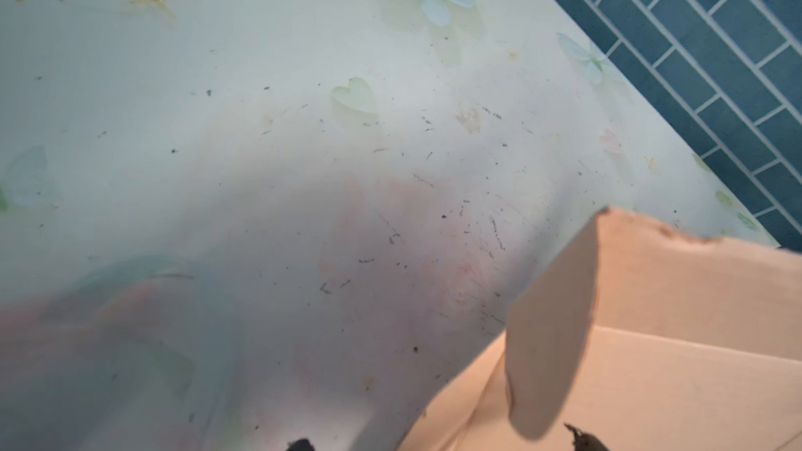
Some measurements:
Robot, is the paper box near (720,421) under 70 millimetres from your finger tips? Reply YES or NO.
NO
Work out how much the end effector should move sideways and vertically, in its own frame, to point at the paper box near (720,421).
111 millimetres to the right; 33 millimetres down
